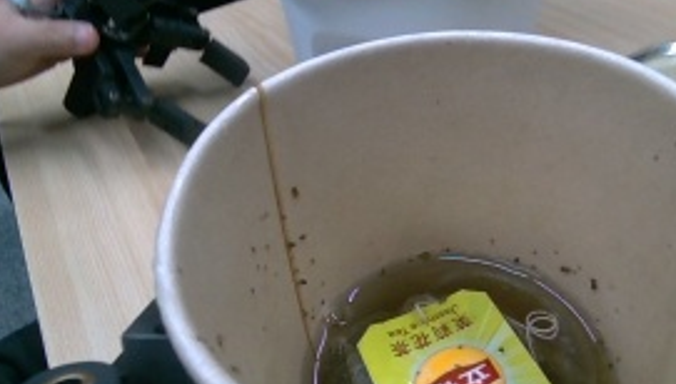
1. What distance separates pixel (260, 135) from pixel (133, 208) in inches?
around 12.5 inches
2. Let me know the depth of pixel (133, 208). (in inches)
around 15.2 inches
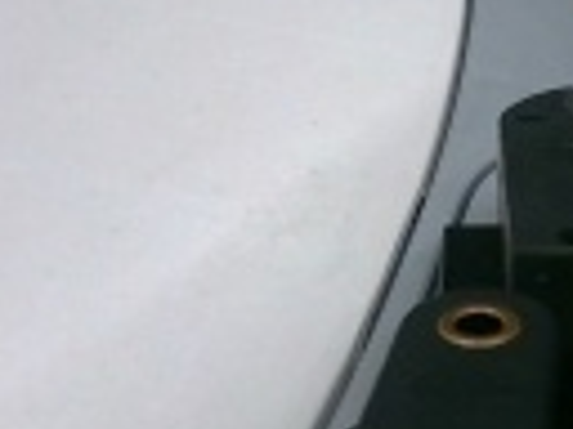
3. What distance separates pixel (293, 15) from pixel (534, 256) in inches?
around 3.1 inches
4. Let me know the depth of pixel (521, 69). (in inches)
around 5.2 inches
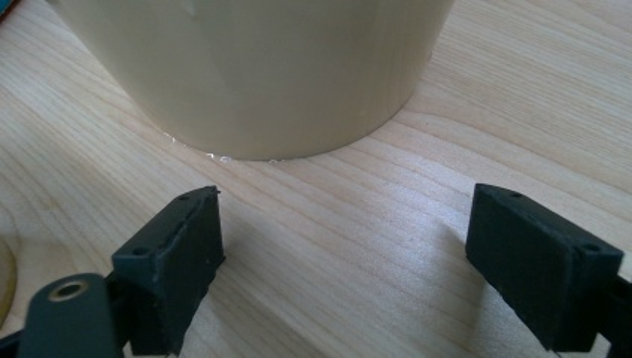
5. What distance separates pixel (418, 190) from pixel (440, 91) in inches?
around 1.9 inches
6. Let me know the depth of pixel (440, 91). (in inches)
around 5.3 inches
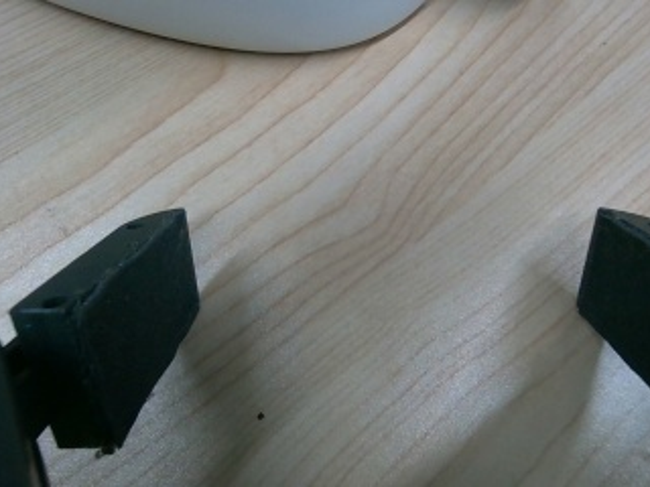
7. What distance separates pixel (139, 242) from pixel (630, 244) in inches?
around 3.3 inches
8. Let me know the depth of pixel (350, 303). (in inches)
around 3.9 inches
